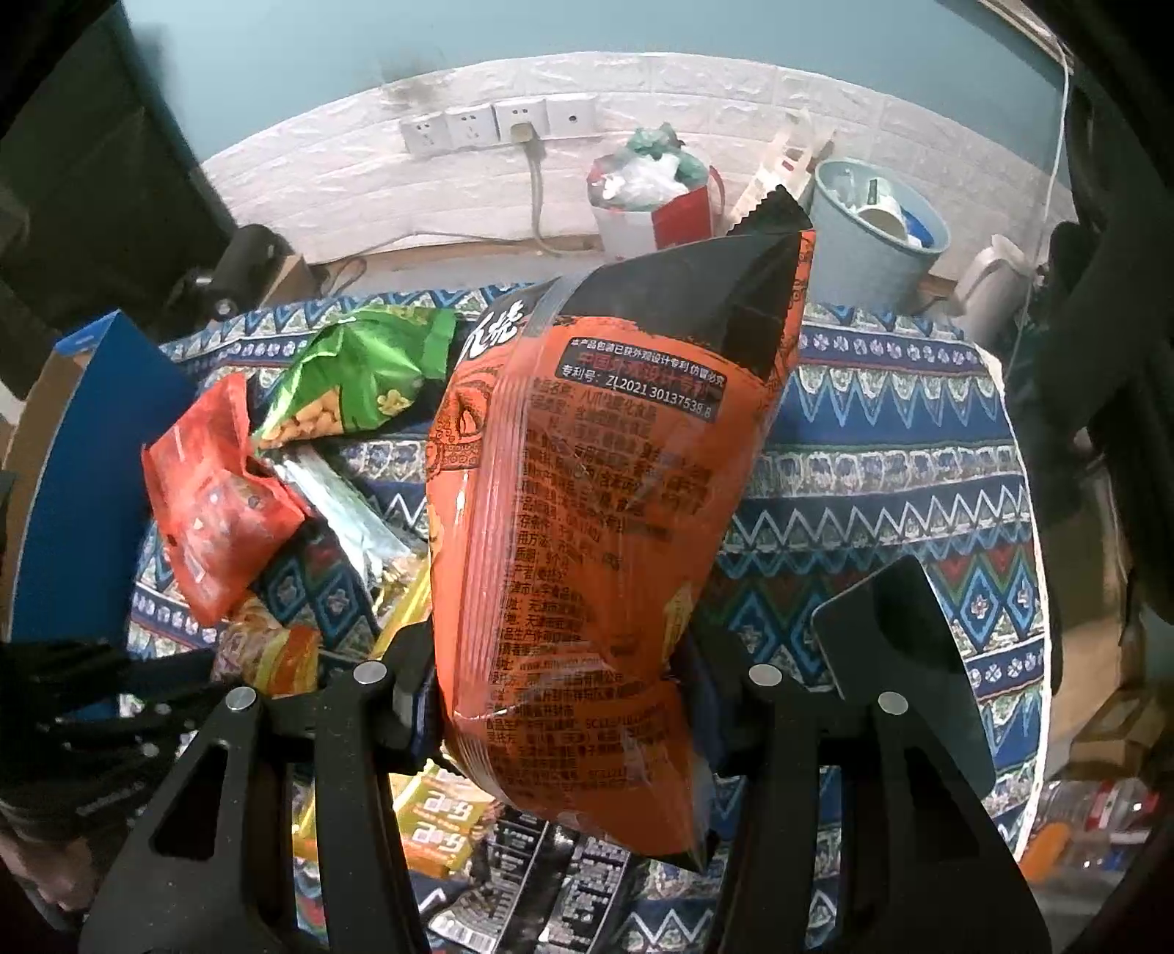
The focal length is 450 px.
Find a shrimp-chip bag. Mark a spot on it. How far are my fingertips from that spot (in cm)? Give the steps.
Where the fingertips would meet: pixel (572, 599), depth ≈ 12.9 cm
Shrimp-chip bag: pixel (609, 405), depth ≈ 7.7 cm
Ahead = object depth − fingertip depth = 7.7 − 12.9 = -5.2 cm
Right of the fingertips ≈ 0.6 cm
Down from the fingertips ≈ -4.8 cm
Straight-line distance = √(ahead² + right² + down²) = √((-5.2)² + 0.6² + (-4.8)²) = 7.1 cm
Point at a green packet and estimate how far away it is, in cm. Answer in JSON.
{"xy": [365, 369], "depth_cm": 21.7}
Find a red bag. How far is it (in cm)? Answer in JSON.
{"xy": [221, 514], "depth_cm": 19.3}
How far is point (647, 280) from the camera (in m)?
0.083
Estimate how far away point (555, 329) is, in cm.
8.1
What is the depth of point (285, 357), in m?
0.278
